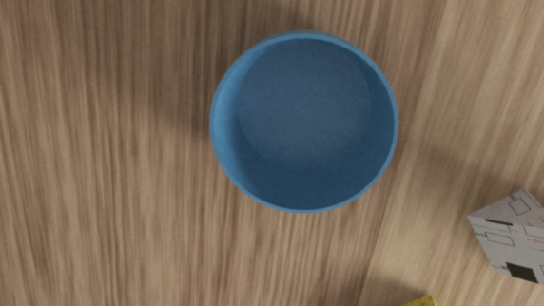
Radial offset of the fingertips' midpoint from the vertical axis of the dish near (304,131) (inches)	0.6
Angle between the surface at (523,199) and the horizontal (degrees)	90
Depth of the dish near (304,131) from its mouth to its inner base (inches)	1.6
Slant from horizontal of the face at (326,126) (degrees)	0
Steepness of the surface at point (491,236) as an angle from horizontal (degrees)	54
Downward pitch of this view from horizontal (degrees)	67
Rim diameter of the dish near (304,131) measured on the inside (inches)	3.9
